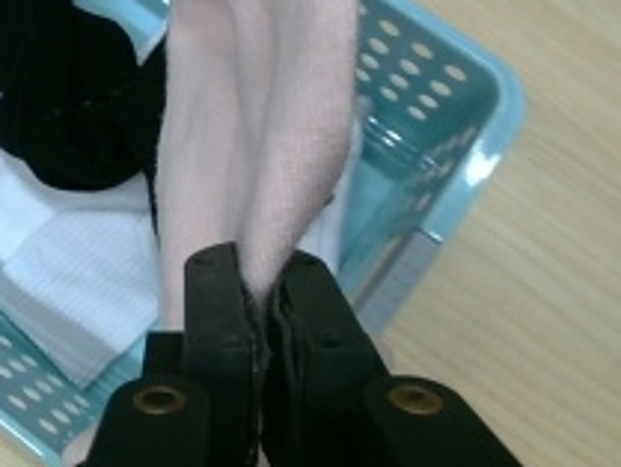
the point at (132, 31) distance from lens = 12 inches
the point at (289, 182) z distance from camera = 4 inches
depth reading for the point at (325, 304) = 4 inches
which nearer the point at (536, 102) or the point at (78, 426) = the point at (78, 426)
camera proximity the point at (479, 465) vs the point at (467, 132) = the point at (479, 465)
